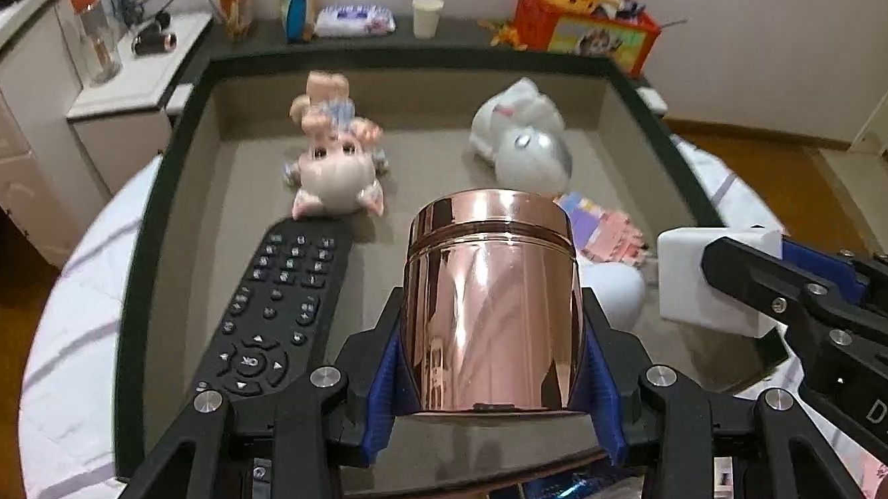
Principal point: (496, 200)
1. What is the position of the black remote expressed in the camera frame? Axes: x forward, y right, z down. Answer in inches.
[5.2, -3.1, 1.9]
